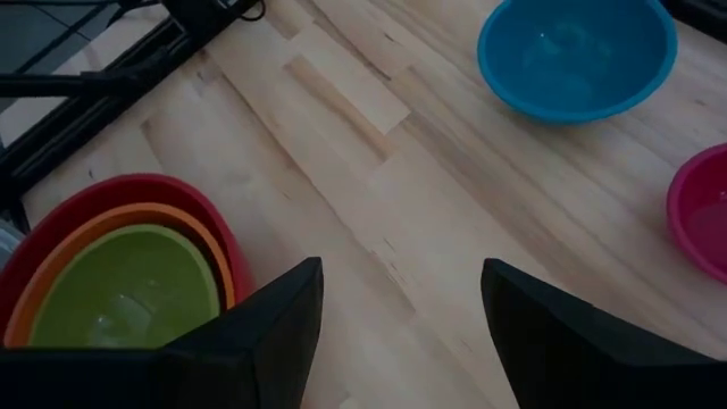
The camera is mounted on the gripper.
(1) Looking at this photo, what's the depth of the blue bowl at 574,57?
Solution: 360 mm
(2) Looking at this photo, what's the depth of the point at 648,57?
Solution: 309 mm
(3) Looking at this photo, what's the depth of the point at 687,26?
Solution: 362 mm
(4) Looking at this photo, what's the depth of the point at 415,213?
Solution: 369 mm
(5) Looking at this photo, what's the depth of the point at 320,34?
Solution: 480 mm
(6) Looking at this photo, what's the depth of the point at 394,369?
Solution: 326 mm
